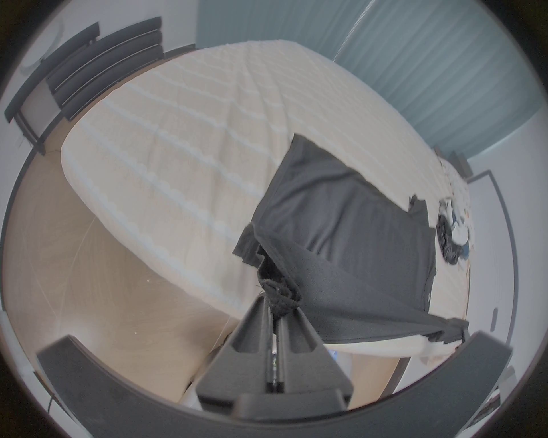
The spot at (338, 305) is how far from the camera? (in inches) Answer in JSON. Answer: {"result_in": 7.6}
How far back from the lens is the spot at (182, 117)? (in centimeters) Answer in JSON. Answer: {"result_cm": 22.5}
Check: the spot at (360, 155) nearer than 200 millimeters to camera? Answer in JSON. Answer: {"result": false}
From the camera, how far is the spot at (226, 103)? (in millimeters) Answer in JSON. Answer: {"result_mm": 263}
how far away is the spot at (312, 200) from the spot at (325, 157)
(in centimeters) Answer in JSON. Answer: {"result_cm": 10.3}
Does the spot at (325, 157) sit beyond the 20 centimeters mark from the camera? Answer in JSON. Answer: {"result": true}
